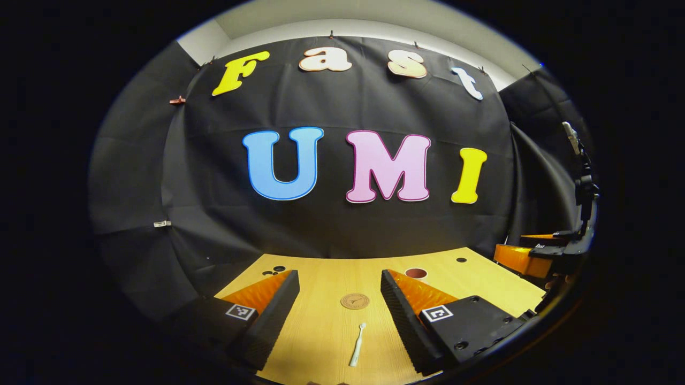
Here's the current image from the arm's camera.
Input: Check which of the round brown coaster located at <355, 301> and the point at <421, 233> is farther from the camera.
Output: The point at <421, 233>.
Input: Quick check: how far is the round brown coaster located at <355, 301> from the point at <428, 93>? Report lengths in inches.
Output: About 39.7 inches.
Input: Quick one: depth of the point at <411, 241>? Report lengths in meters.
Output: About 0.737 meters.
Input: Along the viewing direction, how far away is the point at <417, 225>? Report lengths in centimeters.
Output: About 71.8 centimeters.
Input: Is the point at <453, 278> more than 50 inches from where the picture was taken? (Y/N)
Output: N.
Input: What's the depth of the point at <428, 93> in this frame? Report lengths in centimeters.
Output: About 59.6 centimeters.
